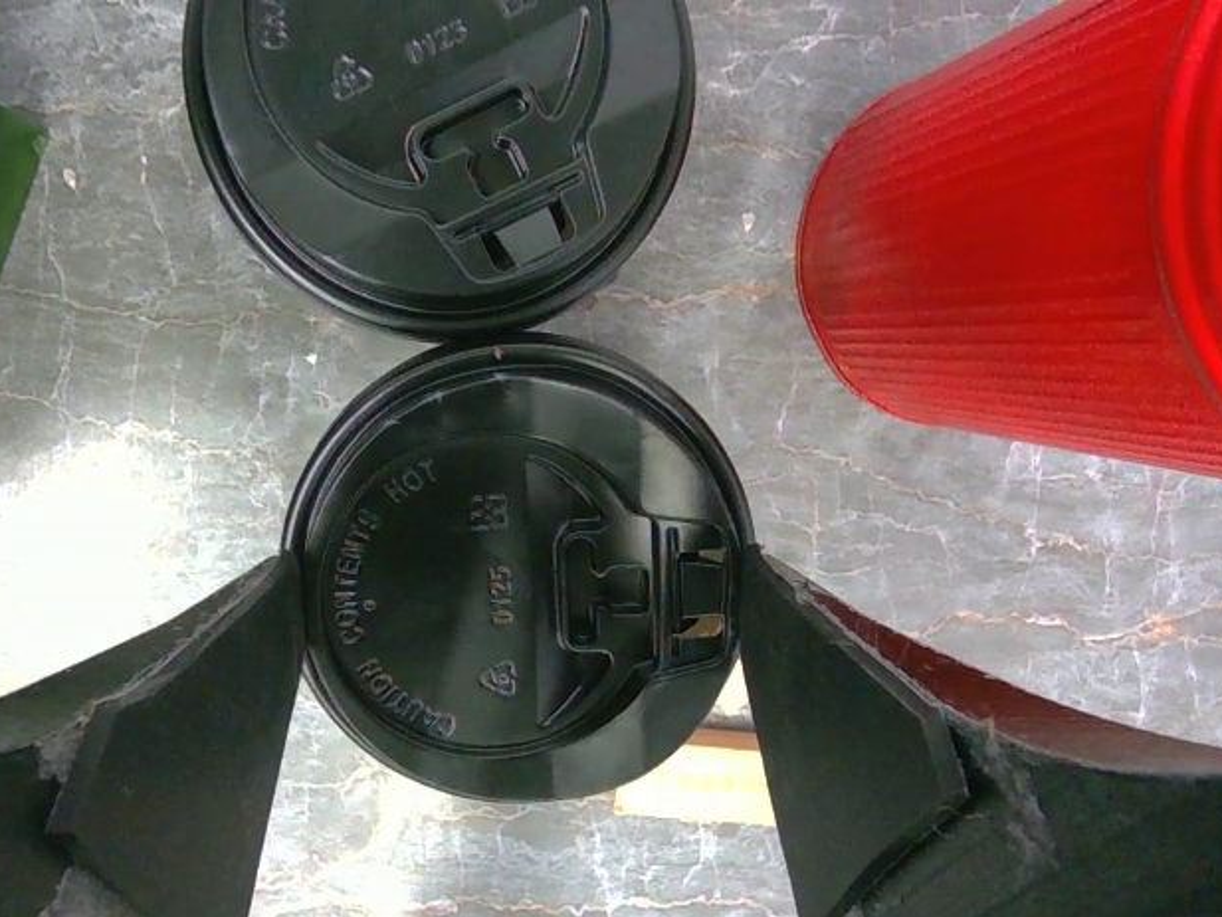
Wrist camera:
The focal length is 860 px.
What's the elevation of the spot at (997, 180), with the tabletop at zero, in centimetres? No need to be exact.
9
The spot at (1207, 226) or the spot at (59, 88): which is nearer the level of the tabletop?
spot at (59, 88)
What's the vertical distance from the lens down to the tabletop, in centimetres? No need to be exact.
25
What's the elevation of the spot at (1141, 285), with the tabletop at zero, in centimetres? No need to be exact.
13
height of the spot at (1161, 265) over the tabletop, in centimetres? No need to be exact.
13
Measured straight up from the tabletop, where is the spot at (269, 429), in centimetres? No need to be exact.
0
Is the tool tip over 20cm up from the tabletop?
no
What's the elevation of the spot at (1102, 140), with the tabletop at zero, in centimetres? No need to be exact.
12
